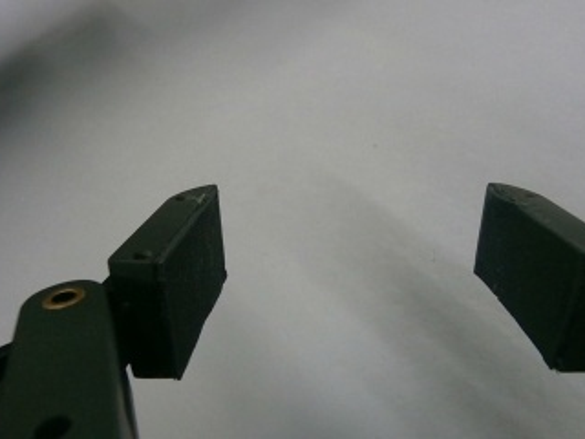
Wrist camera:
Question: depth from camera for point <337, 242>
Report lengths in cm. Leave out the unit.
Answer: 15.8

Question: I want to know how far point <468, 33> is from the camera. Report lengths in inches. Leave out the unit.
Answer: 7.4

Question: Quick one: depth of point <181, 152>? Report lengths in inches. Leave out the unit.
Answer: 8.3

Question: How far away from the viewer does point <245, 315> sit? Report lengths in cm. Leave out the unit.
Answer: 15.7

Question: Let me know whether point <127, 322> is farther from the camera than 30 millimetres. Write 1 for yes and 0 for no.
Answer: 1

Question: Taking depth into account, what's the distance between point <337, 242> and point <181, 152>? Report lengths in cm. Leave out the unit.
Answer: 10.1

